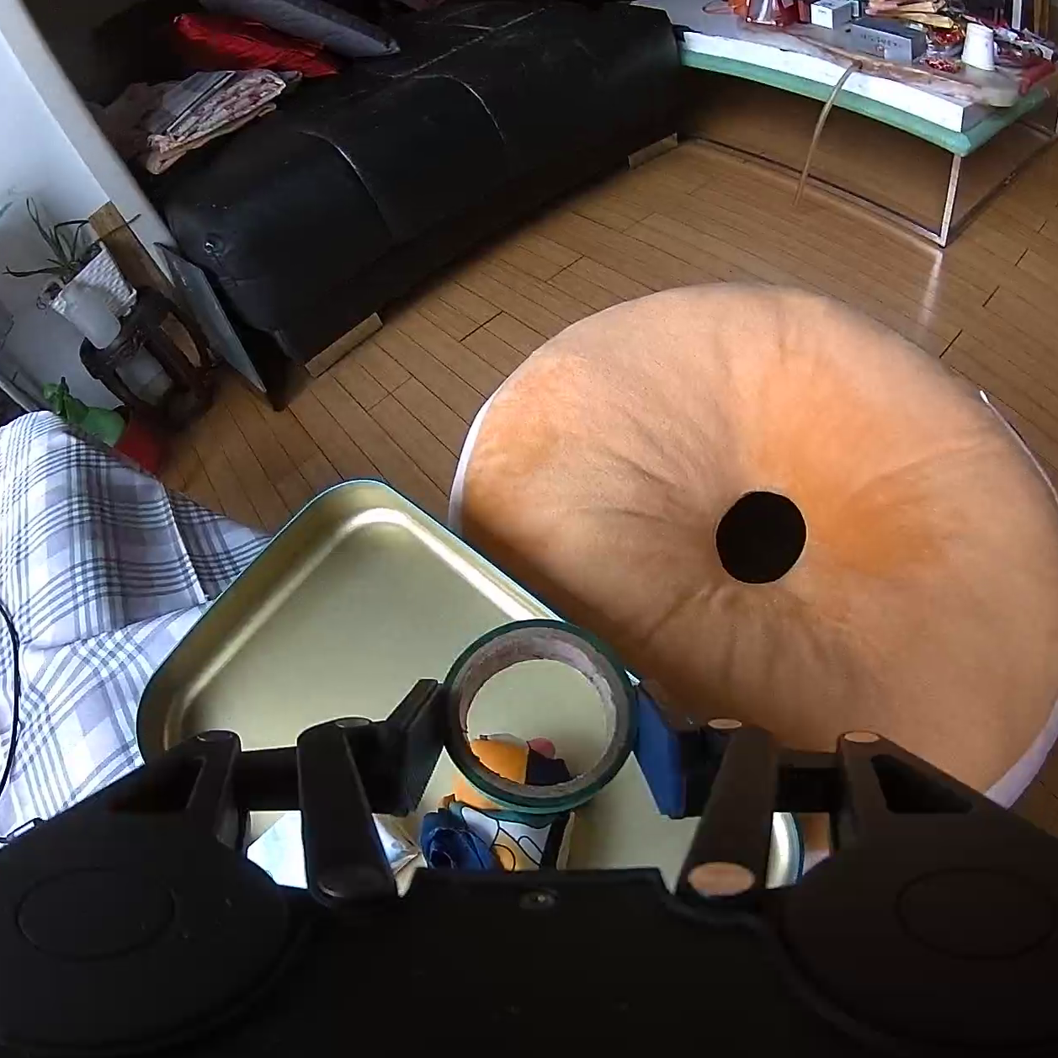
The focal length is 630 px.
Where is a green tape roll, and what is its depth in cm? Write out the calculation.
Location: (530, 640)
Edge pixels: (540, 620), (540, 813)
Size in the image = 813 − 620 = 193 px
Actual size ≈ 4.3 cm
Distance = focal length × actual size ÷ size in the image = 630 × 4.3 ÷ 193 = 14.0 cm
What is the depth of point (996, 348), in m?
0.762
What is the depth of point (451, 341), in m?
1.005
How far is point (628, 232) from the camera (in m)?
1.055
